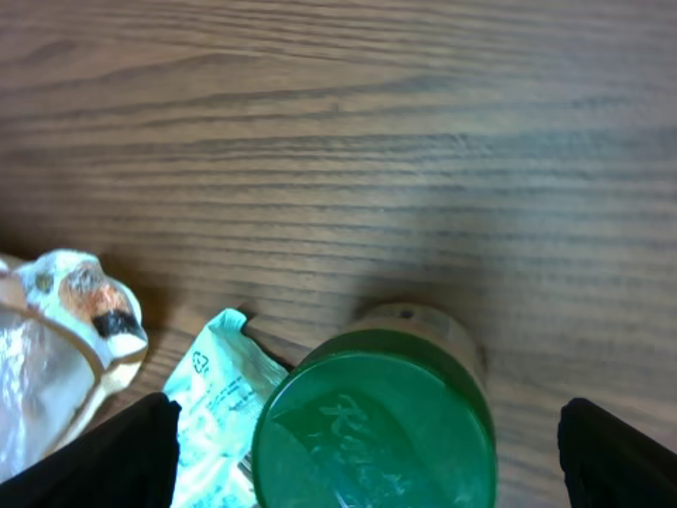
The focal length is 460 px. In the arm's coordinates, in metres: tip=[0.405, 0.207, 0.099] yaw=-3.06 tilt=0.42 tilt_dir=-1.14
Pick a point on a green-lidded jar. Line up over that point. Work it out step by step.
Green-lidded jar: pixel (375, 439)
Spot straight below the gripper: (392, 386)
Error right in the image ≈ -0.004 m
Error up in the image ≈ -0.015 m
Image right, in the arm's axes = (cos(yaw), sin(yaw)) = (cos(-3.06), sin(-3.06)) = (-0.997, -0.082)
Image up, in the arm's axes = (-sin(yaw), cos(yaw)) = (0.082, -0.997)
Move = error right * image right + error up * image up = -0.004 * (-0.997, -0.082) + (-0.015) * (0.082, -0.997) = (0.003, 0.015) m
Target = tip + move = (0.405, 0.207) + (0.003, 0.015) = (0.408, 0.222) m
Length of the move = sqrt(0.003^2 + 0.015^2) = 0.015 m
Already lined up (within 0.02 m)? 0.015 < 0.02, so yes
